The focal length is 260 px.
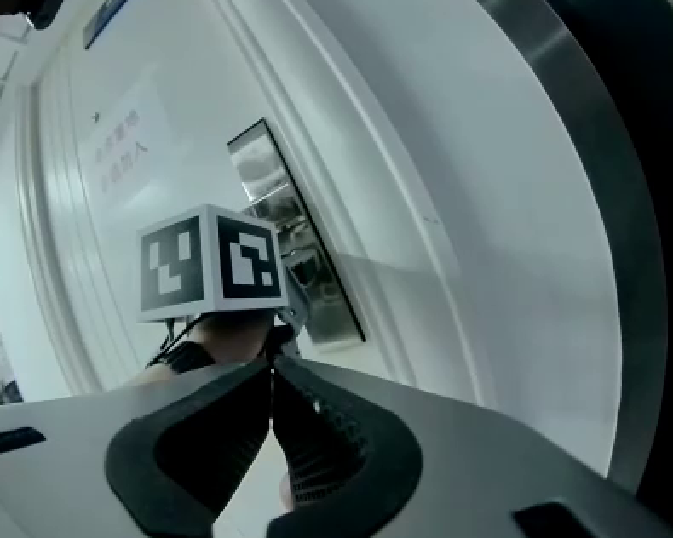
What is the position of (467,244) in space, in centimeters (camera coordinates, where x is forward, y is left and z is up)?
(27.3, -13.9, 2.3)

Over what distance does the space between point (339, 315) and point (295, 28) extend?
14.15 inches

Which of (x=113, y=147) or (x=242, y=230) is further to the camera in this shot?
(x=113, y=147)

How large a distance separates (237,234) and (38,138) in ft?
3.44

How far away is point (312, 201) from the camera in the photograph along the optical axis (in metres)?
0.31

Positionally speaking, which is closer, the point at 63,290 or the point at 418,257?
the point at 418,257

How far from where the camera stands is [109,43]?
322mm

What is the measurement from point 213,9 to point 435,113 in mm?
417

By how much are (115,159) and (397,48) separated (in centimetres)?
55.3

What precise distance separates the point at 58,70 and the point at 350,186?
105.3 cm

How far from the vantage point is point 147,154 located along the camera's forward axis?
35.4 centimetres

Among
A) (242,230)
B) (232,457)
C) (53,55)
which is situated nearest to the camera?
(232,457)

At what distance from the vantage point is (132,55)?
32.0cm

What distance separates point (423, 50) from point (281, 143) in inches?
8.17

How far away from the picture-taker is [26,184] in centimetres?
41.1

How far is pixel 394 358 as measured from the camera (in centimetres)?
29.2

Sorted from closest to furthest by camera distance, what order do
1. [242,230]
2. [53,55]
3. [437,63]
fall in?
[242,230], [437,63], [53,55]

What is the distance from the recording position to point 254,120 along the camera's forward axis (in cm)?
30.9

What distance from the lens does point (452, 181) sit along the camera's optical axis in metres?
0.26

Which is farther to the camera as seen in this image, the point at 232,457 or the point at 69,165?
the point at 69,165

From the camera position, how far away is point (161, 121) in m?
0.34

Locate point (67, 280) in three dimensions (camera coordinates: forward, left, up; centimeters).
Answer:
(46.9, 72.9, -6.2)

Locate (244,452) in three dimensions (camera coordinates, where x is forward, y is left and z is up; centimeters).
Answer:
(8.6, 3.1, -7.2)
